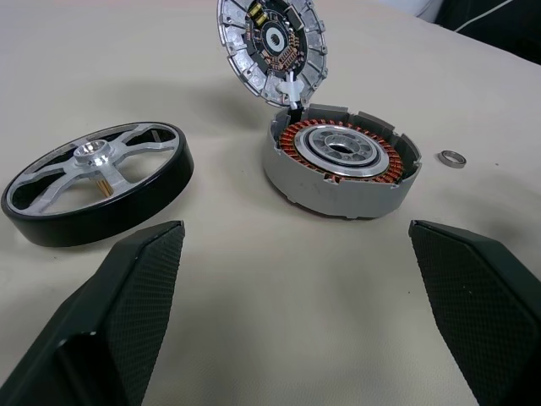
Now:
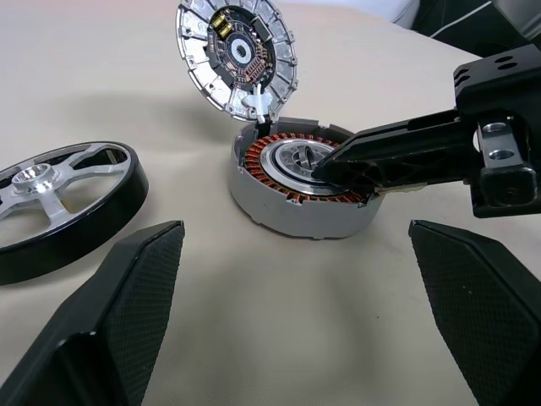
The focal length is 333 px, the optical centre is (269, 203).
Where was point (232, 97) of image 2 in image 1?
[267, 84]
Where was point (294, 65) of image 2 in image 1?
[324, 54]
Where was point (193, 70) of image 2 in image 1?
[232, 56]
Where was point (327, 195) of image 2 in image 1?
[360, 177]
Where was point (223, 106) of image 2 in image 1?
[259, 91]
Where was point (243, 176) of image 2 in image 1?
[280, 157]
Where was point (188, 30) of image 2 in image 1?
[229, 17]
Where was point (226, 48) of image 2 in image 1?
[261, 36]
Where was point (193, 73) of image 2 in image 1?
[233, 59]
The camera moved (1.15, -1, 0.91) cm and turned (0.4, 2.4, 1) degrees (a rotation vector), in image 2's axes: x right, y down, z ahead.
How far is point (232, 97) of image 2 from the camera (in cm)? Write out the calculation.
Same point in image 1: (267, 84)
Lens distortion: small
Without the rotation = (267, 84) rotated by (-0.4, -2.4, -1) degrees = (251, 87)
Shift in x = 251 - 232 = 19 px
Pixels from centre = 251 - 269 = -18 px
Depth = (focal length * move right - pixels from centre * move ahead) / shift = (333 * 1.15 - (-18) * 0.91) / 19 = (382.95 - (-16.38)) / 19 = 399.33 / 19 = 21.0 cm
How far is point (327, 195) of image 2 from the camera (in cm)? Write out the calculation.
Same point in image 1: (360, 177)
Lens distortion: small
Without the rotation = (360, 177) rotated by (-0.4, -2.4, -1) degrees = (345, 178)
Shift in x = 345 - 327 = 18 px
Pixels from centre = 345 - 269 = 76 px
Depth = (focal length * move right - pixels from centre * move ahead) / shift = (333 * 1.15 - 76 * 0.91) / 18 = (382.95 - 69.16) / 18 = 313.79 / 18 = 17.4 cm
